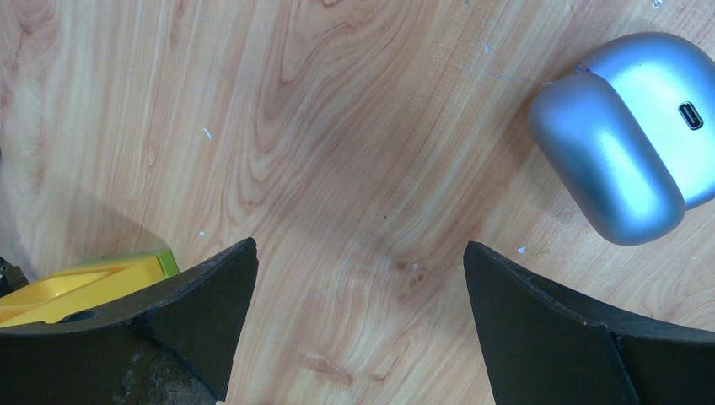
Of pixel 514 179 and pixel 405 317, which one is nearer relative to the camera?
pixel 514 179

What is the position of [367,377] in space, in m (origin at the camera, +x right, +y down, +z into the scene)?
(0.002, 0.104, 0.220)

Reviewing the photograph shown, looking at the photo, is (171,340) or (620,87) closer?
(171,340)

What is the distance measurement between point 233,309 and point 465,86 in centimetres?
12.5

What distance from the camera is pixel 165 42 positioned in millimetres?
194

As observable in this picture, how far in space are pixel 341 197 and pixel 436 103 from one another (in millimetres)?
66

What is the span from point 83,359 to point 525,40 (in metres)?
0.163

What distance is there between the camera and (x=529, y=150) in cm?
15.3

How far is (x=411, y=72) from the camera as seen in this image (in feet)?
0.521

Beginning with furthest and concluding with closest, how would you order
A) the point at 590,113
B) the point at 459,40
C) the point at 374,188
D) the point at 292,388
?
the point at 292,388
the point at 374,188
the point at 459,40
the point at 590,113

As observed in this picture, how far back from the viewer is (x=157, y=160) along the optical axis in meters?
0.222

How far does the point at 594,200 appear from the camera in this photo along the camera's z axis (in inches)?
4.51

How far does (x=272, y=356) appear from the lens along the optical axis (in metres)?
0.241

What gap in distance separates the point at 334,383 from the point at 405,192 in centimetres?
13.6

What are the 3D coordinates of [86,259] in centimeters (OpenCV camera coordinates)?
(-21.2, 4.1, 27.5)

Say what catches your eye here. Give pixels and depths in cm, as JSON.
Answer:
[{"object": "wooden table", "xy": [337, 126], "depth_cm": 17.8}, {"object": "silvery-blue charging case", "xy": [625, 136], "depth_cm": 10.7}]

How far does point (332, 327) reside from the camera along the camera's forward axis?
217 mm

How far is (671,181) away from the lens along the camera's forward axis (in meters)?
0.110
